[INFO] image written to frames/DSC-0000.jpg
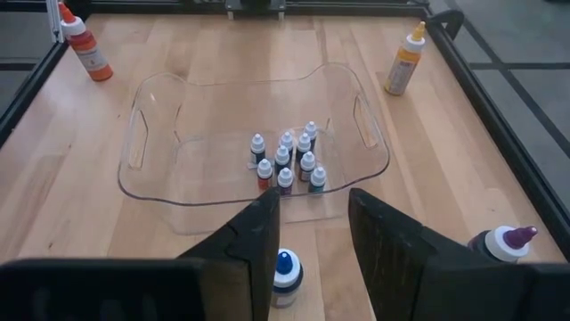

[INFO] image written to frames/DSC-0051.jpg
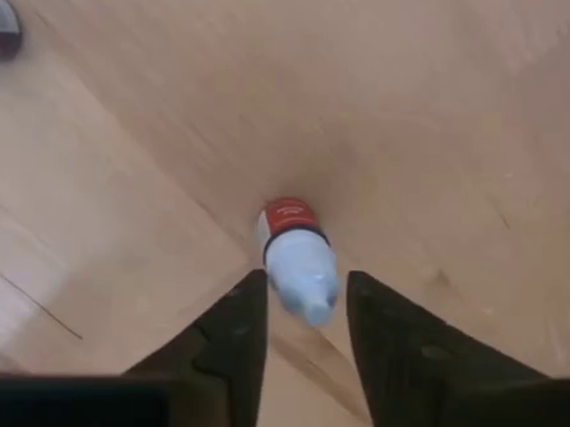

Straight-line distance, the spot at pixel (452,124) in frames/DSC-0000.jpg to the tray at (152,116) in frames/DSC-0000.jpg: 450 mm.
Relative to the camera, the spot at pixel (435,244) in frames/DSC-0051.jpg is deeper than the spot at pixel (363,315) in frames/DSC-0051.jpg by 44 mm.
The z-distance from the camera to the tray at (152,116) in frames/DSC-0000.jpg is 376 mm.
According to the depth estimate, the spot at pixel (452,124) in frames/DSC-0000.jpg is 462 mm from the camera.
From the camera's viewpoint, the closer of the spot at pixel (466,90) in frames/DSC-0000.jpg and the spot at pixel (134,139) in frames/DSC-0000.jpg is the spot at pixel (134,139) in frames/DSC-0000.jpg.
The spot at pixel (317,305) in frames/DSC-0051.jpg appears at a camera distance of 95 mm.
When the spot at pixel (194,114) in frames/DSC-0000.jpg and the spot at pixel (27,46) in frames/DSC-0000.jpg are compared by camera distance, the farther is the spot at pixel (27,46) in frames/DSC-0000.jpg.
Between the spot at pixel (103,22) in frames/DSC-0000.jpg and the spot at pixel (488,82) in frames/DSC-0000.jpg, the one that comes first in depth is the spot at pixel (103,22) in frames/DSC-0000.jpg.
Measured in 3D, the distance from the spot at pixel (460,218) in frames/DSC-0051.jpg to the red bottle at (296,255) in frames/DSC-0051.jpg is 66 mm.
